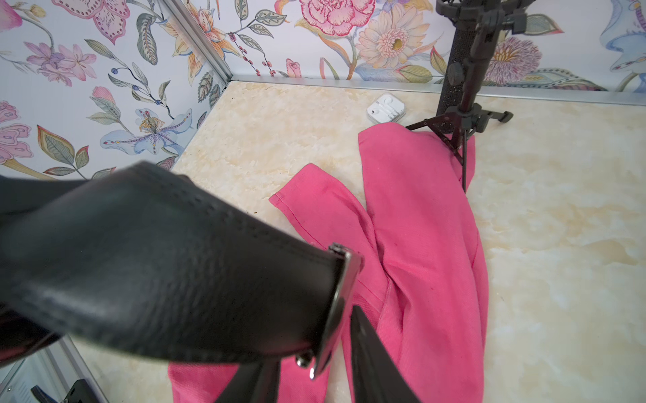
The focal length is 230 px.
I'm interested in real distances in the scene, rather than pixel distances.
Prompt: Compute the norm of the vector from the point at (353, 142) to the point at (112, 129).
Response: ~583 mm

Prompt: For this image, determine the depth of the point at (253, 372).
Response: ~67 mm

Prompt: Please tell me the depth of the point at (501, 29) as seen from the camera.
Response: ~207 mm

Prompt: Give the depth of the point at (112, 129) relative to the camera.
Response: ~550 mm

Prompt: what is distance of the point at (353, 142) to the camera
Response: ~441 mm

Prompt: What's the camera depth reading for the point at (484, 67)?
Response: ~236 mm

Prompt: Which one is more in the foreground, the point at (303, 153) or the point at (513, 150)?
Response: the point at (513, 150)

